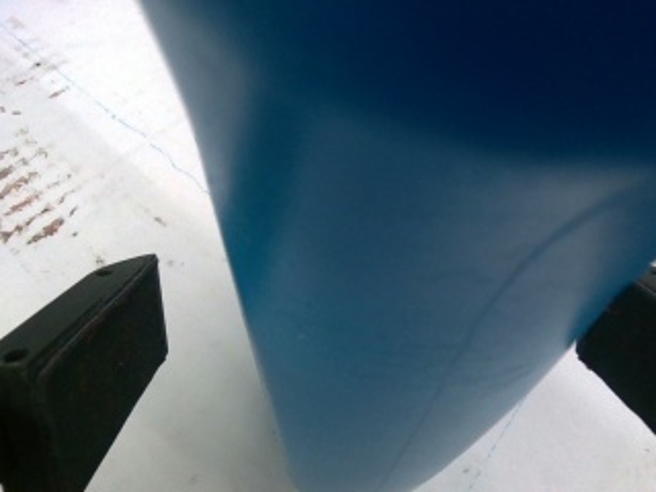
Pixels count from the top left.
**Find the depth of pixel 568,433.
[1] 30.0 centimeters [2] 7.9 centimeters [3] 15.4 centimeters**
3

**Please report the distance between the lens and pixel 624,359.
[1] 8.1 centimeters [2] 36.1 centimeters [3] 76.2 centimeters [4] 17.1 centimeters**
1

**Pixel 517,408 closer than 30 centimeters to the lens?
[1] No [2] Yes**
2

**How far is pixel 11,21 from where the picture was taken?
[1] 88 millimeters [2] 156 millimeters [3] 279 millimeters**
3

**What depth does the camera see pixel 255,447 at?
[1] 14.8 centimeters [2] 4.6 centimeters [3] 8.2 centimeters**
1

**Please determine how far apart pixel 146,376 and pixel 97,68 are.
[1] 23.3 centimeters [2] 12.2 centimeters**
1

